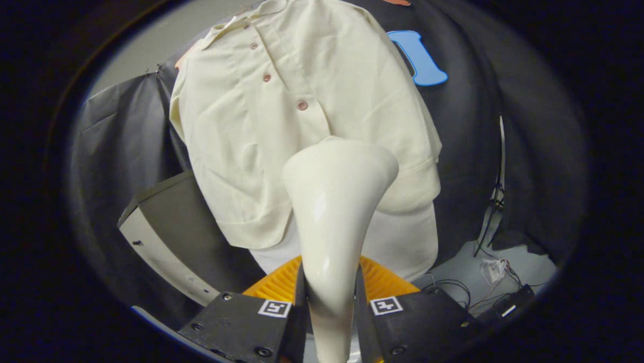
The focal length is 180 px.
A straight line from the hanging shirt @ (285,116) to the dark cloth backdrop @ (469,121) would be 61.8 cm long.
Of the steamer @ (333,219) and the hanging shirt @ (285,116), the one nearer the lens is the steamer.
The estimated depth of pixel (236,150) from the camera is 24.6 cm.
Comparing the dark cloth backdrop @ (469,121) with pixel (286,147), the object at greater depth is the dark cloth backdrop @ (469,121).
